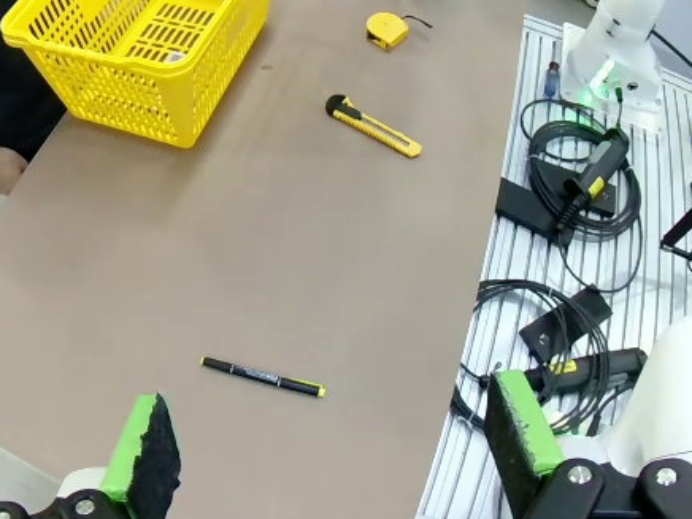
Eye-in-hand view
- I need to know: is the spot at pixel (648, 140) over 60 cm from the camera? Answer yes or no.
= yes
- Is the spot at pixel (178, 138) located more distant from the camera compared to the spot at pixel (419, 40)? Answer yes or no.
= no
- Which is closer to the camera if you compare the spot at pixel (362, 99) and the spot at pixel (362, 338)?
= spot at pixel (362, 338)
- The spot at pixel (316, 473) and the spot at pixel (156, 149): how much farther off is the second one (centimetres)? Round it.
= 15
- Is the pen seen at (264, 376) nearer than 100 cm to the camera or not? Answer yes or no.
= yes
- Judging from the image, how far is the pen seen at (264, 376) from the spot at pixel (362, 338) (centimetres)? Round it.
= 11
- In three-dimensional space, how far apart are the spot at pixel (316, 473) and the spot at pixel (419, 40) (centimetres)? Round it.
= 64
